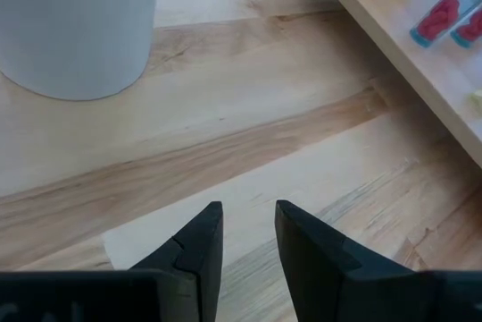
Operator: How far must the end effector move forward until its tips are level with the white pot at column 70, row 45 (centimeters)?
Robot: Approximately 4 cm.
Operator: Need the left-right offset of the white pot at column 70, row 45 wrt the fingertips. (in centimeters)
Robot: Left by 8 cm.
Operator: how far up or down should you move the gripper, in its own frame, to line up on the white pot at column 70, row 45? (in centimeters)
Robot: Up by 6 cm.
